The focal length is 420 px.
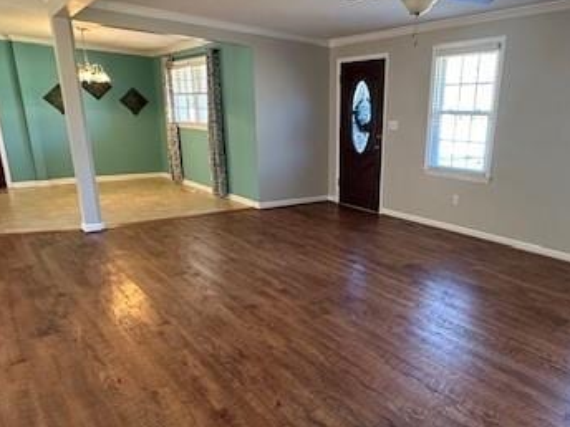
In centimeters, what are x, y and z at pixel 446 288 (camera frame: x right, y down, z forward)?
(138, 64, 334)

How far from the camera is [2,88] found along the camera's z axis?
8124 millimetres

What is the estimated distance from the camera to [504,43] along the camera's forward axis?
4.25 metres

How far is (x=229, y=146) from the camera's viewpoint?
711 cm

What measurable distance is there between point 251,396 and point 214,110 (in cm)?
556

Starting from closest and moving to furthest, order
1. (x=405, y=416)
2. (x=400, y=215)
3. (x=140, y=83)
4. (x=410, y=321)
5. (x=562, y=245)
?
(x=405, y=416) < (x=410, y=321) < (x=562, y=245) < (x=400, y=215) < (x=140, y=83)

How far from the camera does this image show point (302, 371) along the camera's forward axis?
2.32 metres

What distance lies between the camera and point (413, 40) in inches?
210

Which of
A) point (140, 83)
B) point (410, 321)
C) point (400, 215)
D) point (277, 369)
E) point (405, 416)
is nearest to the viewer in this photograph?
point (405, 416)

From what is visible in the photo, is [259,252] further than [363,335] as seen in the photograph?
Yes

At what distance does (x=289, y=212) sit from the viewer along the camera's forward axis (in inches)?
249

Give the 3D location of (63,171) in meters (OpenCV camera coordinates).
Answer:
(-3.88, -0.70, 8.78)

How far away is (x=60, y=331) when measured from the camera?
2.96m

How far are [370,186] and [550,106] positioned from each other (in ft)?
9.32

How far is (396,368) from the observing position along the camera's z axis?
227 centimetres

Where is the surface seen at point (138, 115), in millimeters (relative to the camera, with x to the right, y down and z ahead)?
(-2721, -1876, 9232)

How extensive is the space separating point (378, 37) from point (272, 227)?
296 centimetres

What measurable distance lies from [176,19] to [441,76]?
3.15 meters

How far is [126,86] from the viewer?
903 cm

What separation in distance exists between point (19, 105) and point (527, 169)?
26.7 feet

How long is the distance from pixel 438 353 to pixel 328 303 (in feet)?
3.25

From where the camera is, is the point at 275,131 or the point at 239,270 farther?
the point at 275,131
